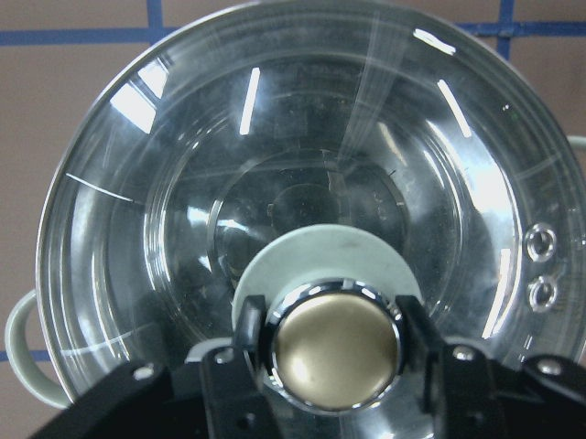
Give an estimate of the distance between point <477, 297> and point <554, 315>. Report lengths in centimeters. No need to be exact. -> approx. 4 centimeters
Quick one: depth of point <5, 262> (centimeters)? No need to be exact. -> approx. 32 centimeters
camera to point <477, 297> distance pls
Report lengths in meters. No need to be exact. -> approx. 0.23 meters
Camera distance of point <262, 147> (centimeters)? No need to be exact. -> approx. 26 centimeters
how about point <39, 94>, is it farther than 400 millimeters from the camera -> no
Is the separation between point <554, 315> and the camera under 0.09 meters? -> no
